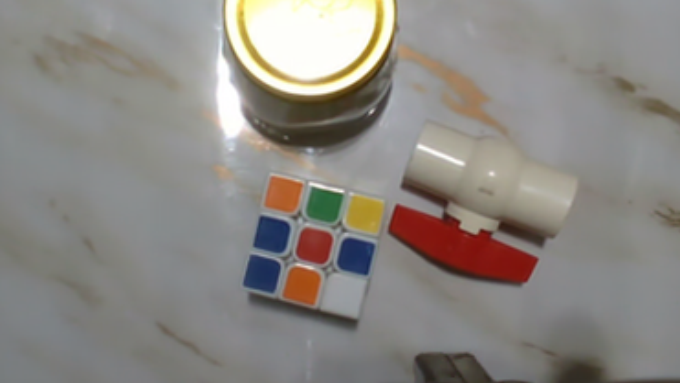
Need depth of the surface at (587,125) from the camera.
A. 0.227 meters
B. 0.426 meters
B
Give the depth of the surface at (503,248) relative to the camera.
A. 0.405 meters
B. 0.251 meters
A
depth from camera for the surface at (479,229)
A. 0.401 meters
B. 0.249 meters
A
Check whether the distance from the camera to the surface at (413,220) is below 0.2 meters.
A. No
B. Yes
A
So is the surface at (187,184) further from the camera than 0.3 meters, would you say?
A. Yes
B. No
A
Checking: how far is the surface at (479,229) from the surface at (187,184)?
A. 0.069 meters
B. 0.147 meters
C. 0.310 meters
B
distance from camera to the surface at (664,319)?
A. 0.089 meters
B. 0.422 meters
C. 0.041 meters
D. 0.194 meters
B
